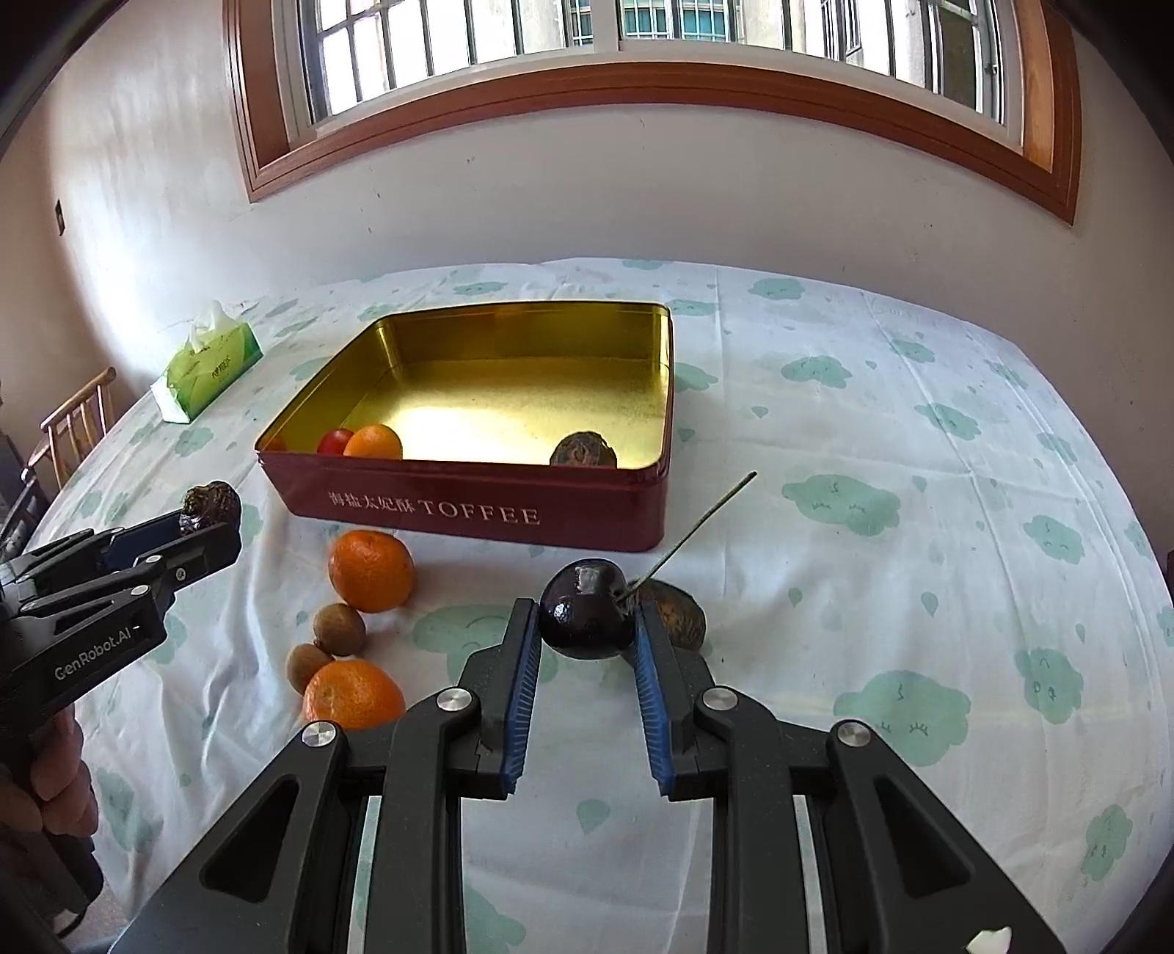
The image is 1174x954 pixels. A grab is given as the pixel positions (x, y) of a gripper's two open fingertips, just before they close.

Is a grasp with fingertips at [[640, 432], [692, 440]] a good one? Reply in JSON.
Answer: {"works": true}

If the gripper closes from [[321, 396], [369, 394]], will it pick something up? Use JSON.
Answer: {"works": true}

